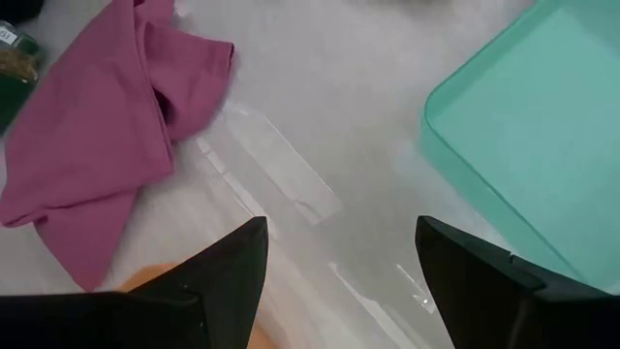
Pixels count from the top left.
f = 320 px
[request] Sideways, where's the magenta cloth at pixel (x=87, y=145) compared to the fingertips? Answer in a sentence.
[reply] The arm's lateral step to align the jaws with the magenta cloth is 18.9 cm left.
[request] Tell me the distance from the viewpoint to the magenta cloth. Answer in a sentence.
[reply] Measured from the camera, the magenta cloth is 24.5 cm away.
